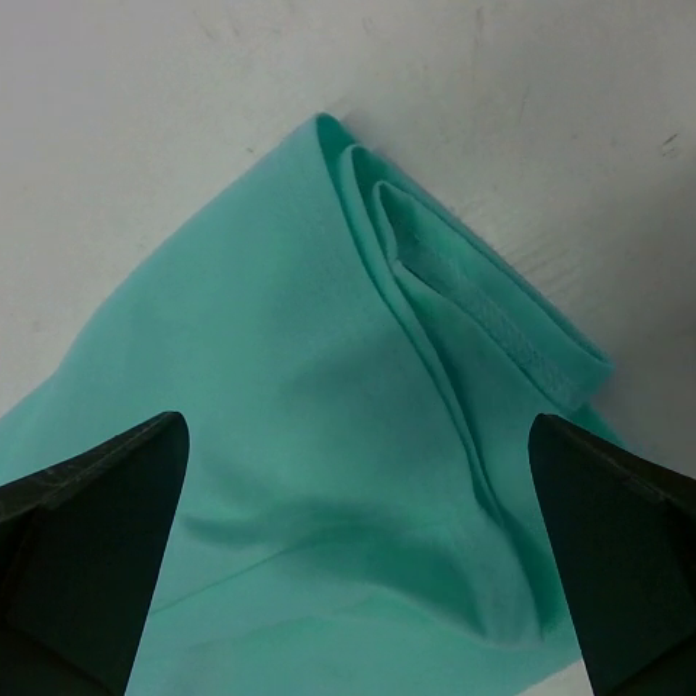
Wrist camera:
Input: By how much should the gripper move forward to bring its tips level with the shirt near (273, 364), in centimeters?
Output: 4.4
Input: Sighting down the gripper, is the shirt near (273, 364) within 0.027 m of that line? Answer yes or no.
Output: no
